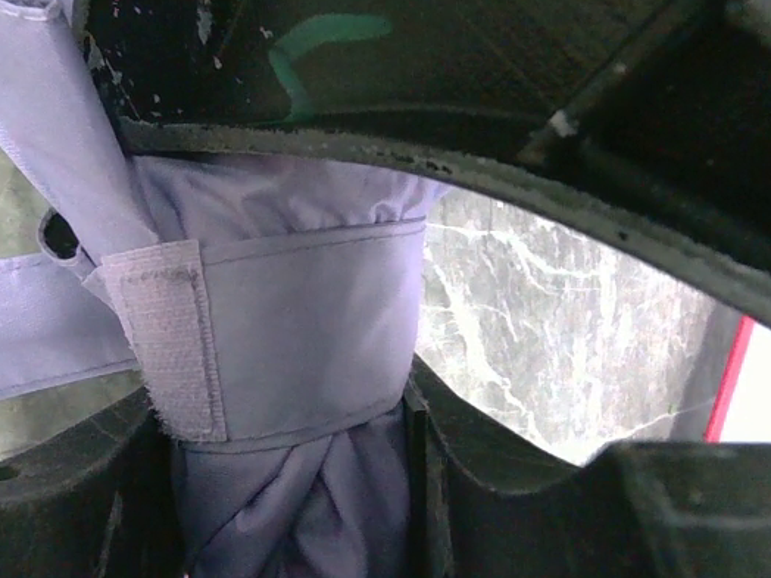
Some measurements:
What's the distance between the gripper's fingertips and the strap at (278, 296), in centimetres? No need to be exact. 6 centimetres away.
